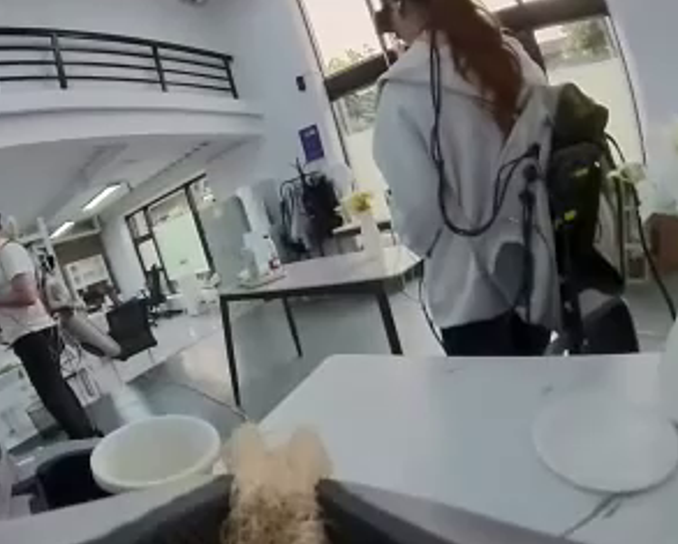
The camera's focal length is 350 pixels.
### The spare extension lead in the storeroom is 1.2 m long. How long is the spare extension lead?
1.2 m

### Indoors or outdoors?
Indoors

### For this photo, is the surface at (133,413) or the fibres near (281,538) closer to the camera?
Going with the fibres near (281,538).

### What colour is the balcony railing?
Black

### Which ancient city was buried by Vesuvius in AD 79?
Pompeii was buried when Vesuvius erupted in AD 79.

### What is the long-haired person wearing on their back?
Backpack

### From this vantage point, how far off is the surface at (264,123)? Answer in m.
Somewhere near 4.70 m.

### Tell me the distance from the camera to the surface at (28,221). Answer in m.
The depth is 4.09 m.

